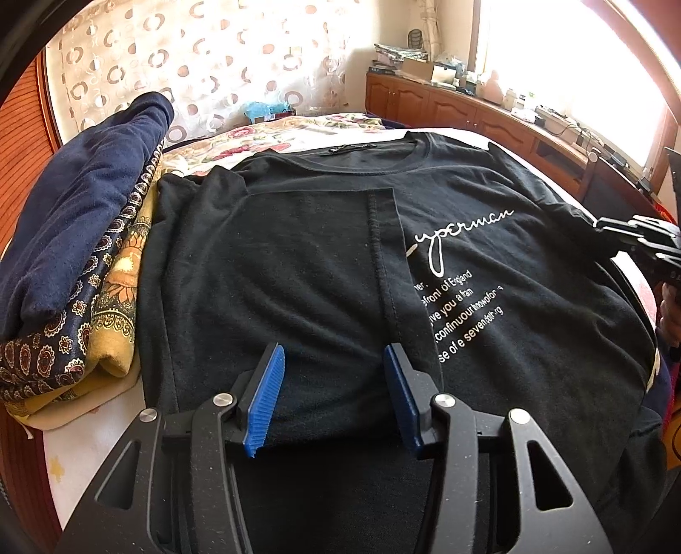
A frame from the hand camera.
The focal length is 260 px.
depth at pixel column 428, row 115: 137.2 cm.
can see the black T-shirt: Yes.
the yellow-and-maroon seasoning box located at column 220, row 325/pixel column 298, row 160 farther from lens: No yellow-and-maroon seasoning box visible.
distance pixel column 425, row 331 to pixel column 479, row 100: 169.8 cm.
